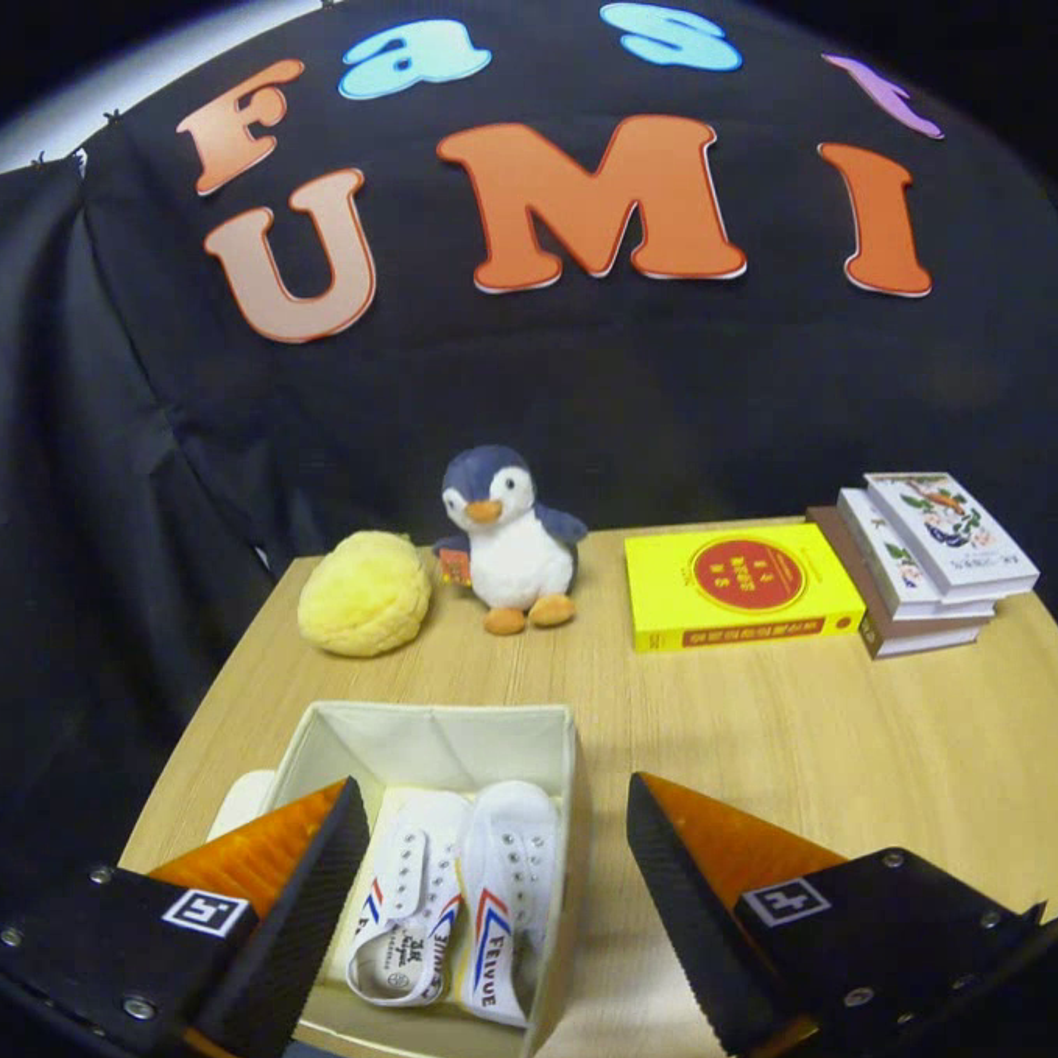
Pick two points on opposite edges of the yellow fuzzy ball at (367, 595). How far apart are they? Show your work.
True size ≈ 15.5 cm
Edges: (299, 595), (432, 595)
Apparent size = 432 - 299 = 133 px
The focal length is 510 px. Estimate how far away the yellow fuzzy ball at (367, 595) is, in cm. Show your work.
Depth = focal length × true size / apparent size = 510 × 15.5 / 133 = 59.4 cm
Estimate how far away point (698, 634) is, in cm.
50.3
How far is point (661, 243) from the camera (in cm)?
49.2
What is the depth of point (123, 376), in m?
0.722
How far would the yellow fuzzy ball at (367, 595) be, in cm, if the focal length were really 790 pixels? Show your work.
Depth = focal length × true size / apparent size = 790 × 15.5 / 133 = 92.1 cm
